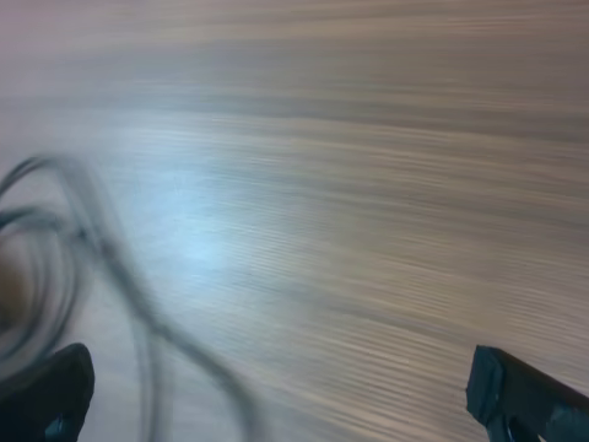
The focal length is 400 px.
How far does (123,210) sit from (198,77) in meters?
0.10

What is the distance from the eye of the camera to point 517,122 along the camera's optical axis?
18.8 cm

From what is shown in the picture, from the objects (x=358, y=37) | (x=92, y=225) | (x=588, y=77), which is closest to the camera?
(x=588, y=77)

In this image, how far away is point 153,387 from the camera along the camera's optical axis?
0.738ft

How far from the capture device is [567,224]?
172mm

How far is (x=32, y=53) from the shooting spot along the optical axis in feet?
1.10

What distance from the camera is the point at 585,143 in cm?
17.6

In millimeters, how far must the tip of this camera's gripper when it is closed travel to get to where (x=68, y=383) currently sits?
47

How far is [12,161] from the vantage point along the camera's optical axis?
31.2 centimetres

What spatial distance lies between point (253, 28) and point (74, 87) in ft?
0.51

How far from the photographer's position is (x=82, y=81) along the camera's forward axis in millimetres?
302

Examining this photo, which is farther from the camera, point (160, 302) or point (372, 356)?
point (160, 302)

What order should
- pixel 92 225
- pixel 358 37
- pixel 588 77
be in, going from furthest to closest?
pixel 92 225
pixel 358 37
pixel 588 77

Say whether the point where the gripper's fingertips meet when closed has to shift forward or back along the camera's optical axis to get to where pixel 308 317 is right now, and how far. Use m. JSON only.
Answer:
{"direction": "forward", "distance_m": 0.108}

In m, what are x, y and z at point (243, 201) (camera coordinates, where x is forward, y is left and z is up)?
(0.230, 0.029, 0.011)

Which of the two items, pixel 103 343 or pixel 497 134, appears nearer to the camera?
pixel 497 134

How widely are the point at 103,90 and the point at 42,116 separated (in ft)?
0.21

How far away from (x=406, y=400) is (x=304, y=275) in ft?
0.25

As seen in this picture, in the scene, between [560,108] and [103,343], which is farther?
[103,343]

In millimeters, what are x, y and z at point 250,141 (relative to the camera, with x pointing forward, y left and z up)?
(237, 26, 47)

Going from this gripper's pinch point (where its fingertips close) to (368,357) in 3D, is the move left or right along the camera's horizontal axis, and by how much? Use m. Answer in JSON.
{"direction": "right", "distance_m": 0.037}

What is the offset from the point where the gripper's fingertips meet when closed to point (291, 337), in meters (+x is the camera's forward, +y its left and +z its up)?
(0.109, 0.000, -0.025)

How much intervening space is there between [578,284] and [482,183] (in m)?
0.06

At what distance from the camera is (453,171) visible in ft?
0.63

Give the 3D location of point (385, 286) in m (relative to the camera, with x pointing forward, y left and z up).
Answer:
(0.193, -0.044, -0.032)

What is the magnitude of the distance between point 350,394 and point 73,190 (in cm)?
23.2

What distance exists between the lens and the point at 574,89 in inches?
7.16
